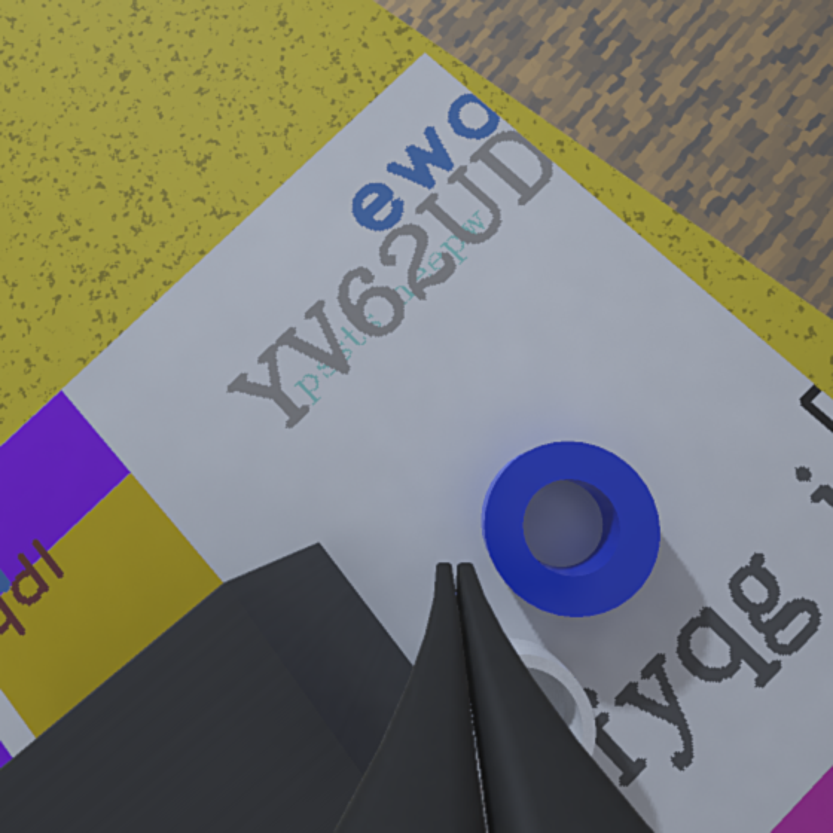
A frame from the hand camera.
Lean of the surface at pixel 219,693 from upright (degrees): 90 degrees
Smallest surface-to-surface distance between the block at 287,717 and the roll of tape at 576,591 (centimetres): 4.6 centimeters
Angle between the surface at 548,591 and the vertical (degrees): 90 degrees
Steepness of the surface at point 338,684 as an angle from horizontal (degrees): 90 degrees
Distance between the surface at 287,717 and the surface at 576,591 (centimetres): 9.8 centimeters
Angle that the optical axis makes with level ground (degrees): 81 degrees
